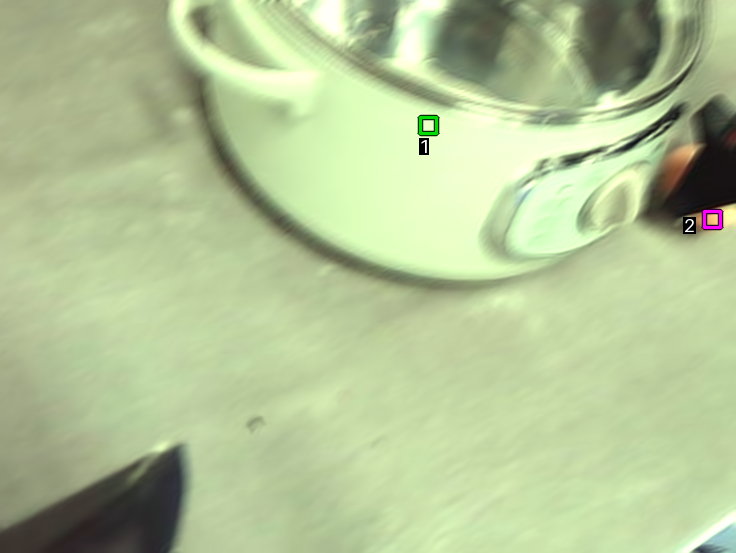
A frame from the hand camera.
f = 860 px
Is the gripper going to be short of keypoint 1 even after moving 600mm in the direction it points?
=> no
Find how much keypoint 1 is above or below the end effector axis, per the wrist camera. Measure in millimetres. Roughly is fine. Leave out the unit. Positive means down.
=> -13
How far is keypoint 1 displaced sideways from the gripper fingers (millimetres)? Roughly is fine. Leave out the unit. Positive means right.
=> -20
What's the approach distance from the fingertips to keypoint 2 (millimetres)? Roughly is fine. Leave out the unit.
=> 396
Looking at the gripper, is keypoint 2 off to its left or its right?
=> right
